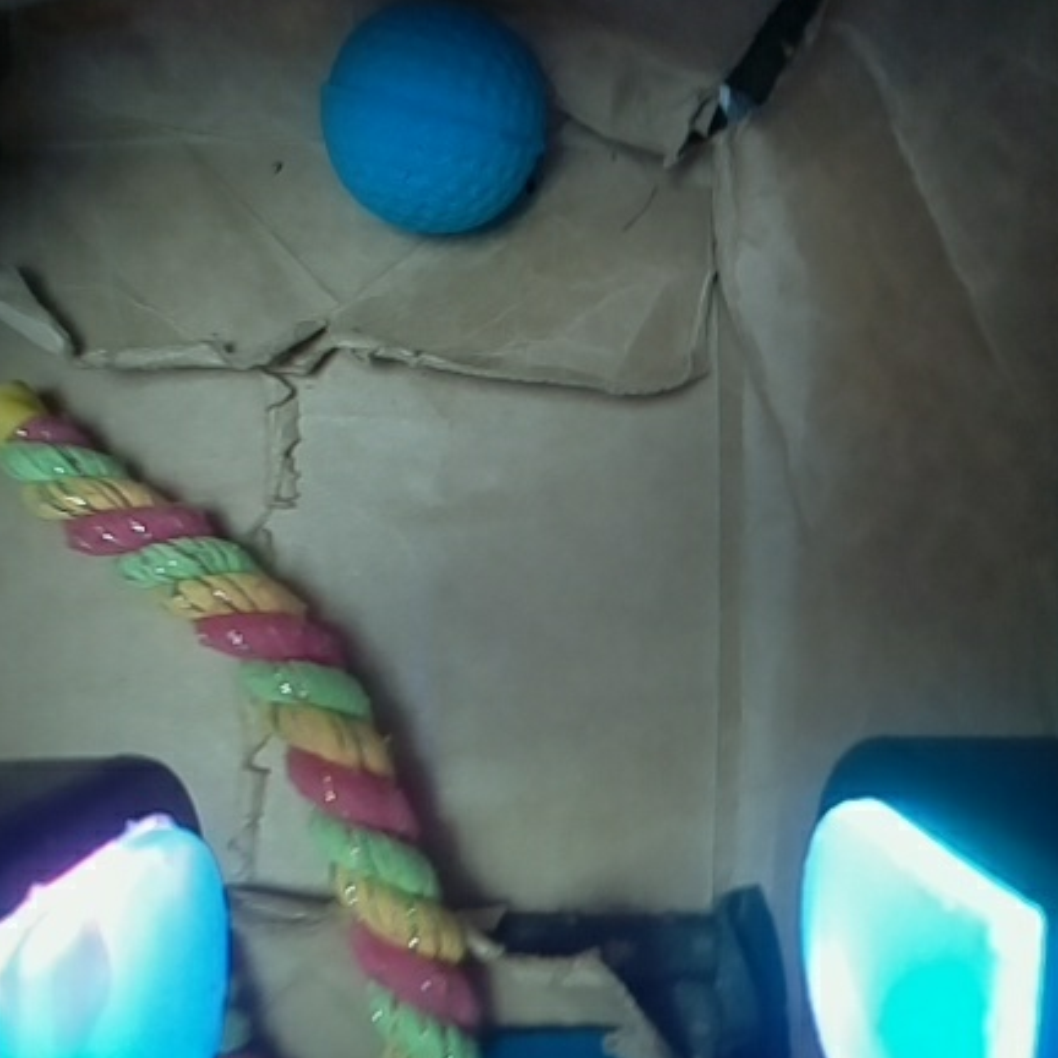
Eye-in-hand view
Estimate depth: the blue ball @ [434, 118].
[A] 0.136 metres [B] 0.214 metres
A
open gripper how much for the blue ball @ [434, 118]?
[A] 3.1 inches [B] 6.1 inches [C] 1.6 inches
C
